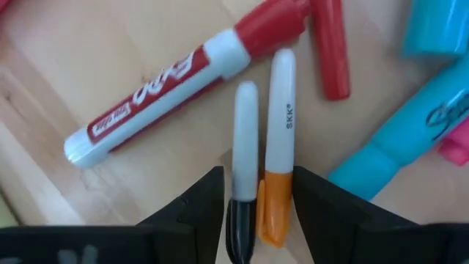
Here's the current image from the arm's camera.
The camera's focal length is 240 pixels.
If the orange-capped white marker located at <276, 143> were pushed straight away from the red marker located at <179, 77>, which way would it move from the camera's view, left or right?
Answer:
right
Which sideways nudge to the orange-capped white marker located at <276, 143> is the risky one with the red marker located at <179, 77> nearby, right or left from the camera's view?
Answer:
left
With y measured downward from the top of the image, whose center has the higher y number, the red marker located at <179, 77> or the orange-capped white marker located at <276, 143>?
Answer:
the orange-capped white marker
